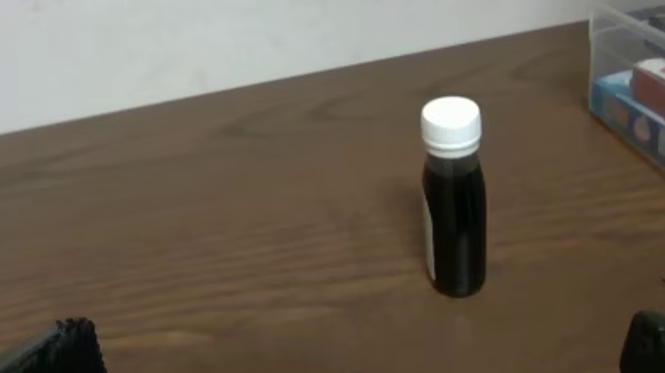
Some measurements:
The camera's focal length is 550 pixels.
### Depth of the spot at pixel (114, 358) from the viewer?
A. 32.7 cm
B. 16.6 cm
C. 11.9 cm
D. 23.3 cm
A. 32.7 cm

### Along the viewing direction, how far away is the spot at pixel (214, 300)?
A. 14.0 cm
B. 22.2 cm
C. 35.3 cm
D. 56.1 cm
C. 35.3 cm

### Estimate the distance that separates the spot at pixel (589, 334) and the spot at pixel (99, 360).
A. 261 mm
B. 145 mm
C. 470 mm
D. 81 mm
A. 261 mm

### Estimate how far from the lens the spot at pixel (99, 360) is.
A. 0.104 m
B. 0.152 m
A. 0.104 m

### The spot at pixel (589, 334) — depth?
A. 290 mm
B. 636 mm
A. 290 mm

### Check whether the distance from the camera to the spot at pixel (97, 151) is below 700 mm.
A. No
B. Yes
B. Yes

